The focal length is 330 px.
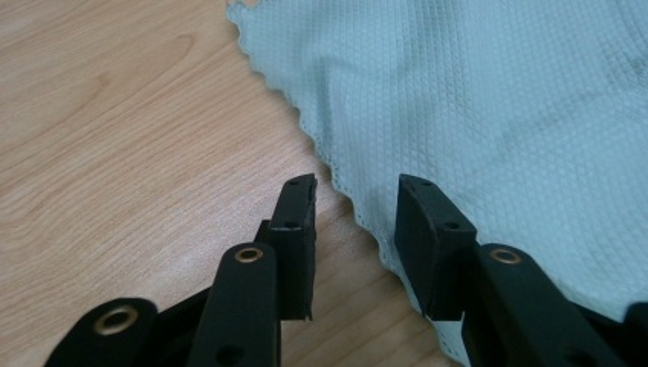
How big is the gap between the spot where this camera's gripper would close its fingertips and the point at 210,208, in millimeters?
51

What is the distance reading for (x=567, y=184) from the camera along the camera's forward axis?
9.8 cm

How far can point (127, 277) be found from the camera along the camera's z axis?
11.2 centimetres

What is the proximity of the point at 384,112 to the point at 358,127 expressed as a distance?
0.011m

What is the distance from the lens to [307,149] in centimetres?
12.3

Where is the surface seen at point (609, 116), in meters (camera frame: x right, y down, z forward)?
(0.091, -0.021, 0.106)

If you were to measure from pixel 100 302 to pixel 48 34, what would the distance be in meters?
0.136

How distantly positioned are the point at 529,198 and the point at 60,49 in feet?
0.674

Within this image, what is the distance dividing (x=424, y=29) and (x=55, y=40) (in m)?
0.171

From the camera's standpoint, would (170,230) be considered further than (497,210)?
Yes

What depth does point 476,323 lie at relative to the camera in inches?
2.60

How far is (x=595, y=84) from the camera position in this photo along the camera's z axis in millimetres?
123

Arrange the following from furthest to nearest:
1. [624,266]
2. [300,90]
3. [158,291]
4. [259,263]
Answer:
[300,90]
[158,291]
[624,266]
[259,263]

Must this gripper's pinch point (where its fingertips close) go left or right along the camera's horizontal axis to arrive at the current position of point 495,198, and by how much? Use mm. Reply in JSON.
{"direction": "right", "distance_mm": 41}

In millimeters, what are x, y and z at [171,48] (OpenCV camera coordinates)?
(-70, -62, 151)

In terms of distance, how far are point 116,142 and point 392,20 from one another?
124 mm

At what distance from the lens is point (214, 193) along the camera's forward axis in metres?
0.122

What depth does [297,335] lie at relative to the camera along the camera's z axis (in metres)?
0.102

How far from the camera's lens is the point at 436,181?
0.331 ft

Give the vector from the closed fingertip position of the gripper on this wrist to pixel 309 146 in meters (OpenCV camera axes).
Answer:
(-0.015, -0.022, 0.010)

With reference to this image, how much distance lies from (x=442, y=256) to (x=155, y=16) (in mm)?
170

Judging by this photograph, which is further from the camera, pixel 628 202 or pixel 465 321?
pixel 628 202

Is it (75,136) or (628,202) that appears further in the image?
(75,136)

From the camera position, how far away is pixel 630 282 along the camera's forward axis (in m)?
0.087

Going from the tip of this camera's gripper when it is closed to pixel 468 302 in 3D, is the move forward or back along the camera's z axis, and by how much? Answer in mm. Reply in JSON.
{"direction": "back", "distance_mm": 43}

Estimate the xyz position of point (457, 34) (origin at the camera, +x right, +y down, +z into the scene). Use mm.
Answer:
(52, -59, 129)

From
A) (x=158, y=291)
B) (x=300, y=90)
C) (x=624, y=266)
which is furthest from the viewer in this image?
(x=300, y=90)
